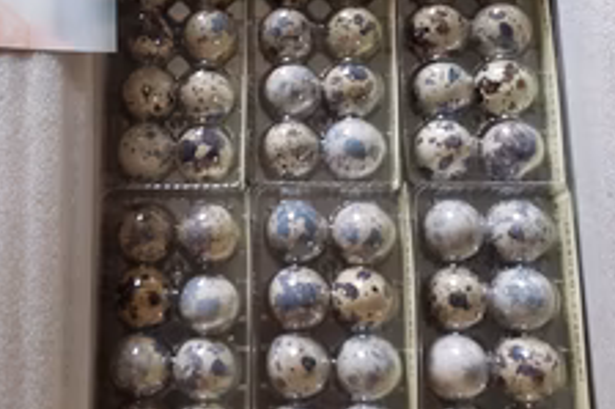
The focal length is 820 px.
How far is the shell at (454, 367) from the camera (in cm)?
34.6
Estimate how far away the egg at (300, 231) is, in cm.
36.5
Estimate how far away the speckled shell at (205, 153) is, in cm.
37.8
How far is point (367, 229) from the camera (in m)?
0.342
